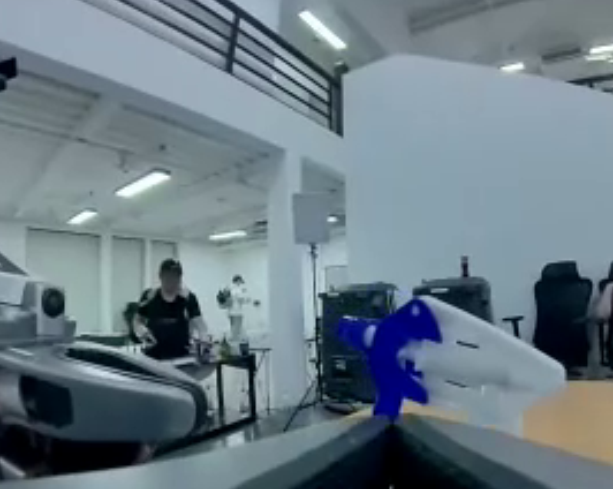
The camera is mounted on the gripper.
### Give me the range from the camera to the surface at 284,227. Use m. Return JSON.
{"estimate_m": 2.955}

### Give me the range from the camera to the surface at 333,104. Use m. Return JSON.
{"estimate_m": 3.404}

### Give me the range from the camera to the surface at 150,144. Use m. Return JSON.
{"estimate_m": 3.302}

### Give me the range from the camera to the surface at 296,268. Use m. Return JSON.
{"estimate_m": 2.923}

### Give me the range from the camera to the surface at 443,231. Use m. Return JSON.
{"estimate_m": 2.470}

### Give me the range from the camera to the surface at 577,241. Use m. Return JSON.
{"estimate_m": 1.844}

